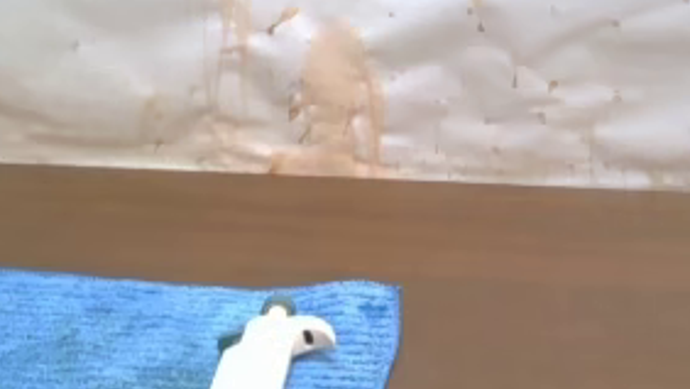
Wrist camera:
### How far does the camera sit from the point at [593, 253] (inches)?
About 20.0 inches.

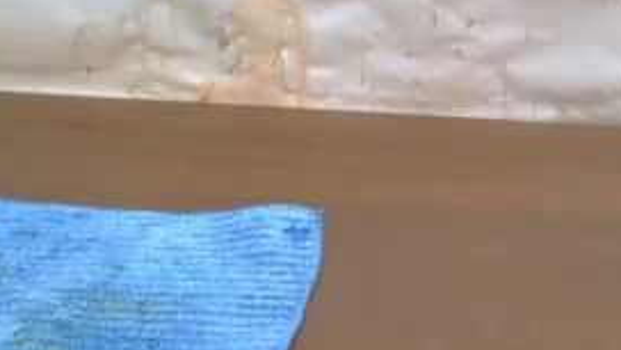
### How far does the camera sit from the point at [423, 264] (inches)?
About 16.7 inches.

